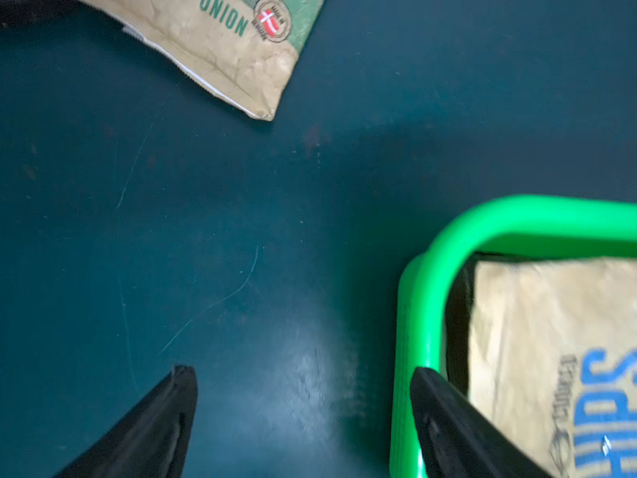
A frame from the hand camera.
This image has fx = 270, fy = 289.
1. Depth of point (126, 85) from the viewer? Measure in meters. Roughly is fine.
0.19
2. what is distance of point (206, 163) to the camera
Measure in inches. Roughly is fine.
8
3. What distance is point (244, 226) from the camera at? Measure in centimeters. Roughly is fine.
21
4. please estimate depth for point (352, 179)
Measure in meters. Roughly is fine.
0.23
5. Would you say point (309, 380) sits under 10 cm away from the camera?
No
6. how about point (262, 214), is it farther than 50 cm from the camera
No
